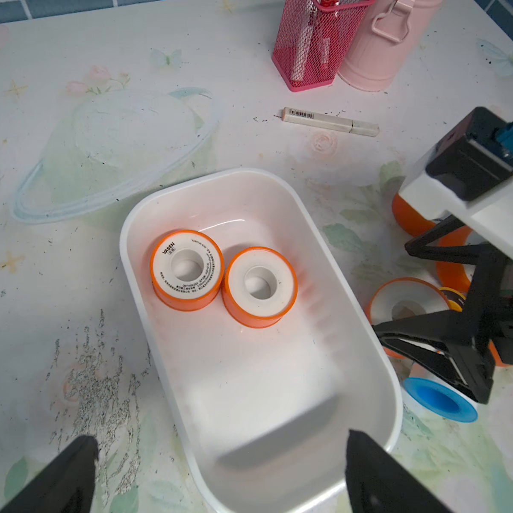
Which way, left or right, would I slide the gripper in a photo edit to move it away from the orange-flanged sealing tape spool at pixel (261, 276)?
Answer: Left.
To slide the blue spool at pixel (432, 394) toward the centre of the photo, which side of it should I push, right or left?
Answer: Right.
